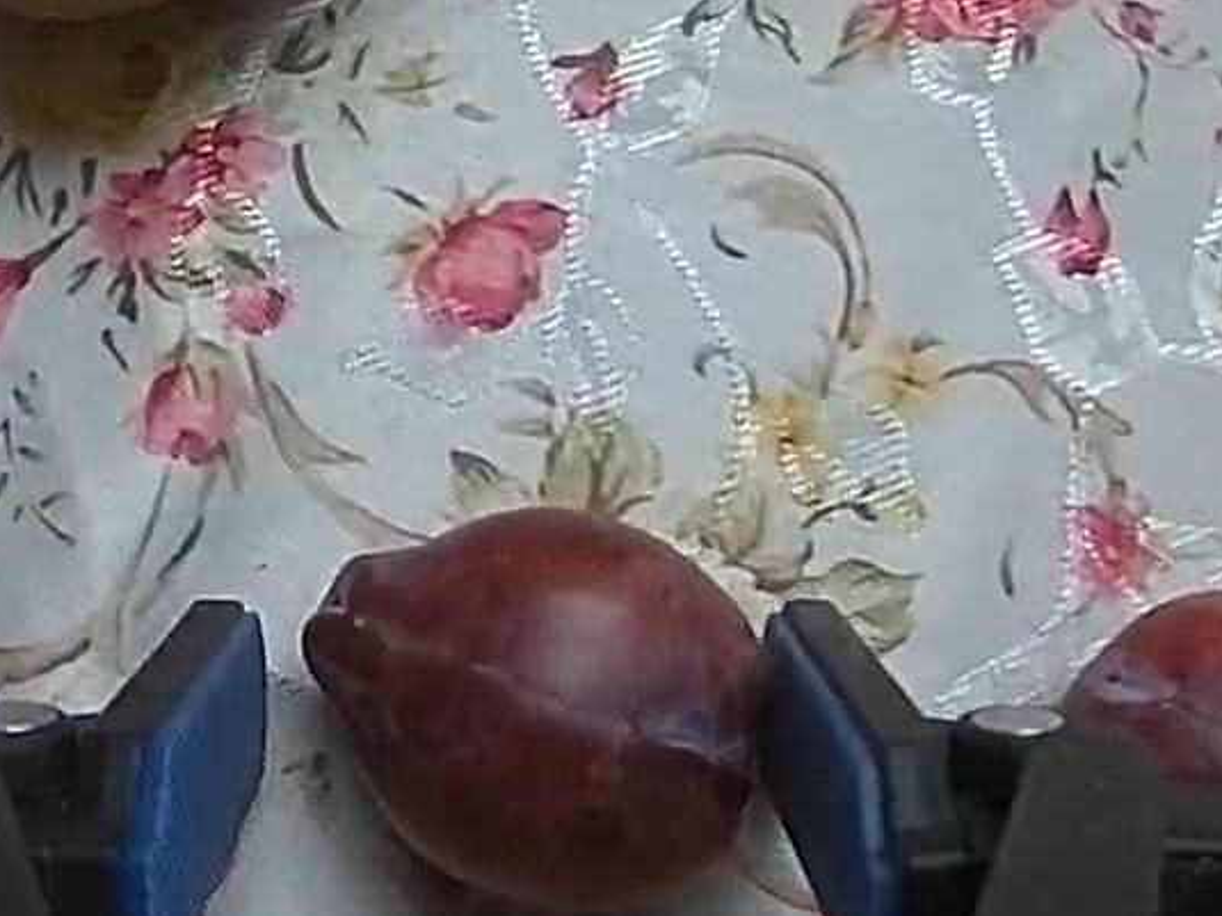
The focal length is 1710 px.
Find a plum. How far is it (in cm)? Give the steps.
Position in the image: (544, 706)
Opposite edges: (362, 781), (753, 641)
Apparent size = √((753 - 362)² + (781 - 641)²) = 415 px
True size ≈ 3.6 cm
Distance = focal length · true size / apparent size = 1710 · 3.6 / 415 = 14.8 cm
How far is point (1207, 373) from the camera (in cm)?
18.0
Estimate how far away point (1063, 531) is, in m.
0.174
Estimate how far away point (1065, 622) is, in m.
0.171
